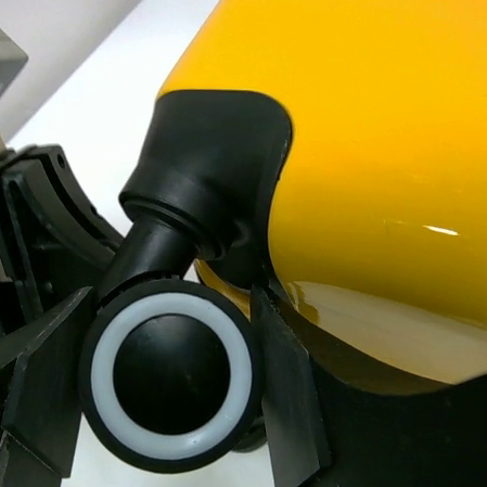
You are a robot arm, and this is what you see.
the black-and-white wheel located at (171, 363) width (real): 4.9 cm
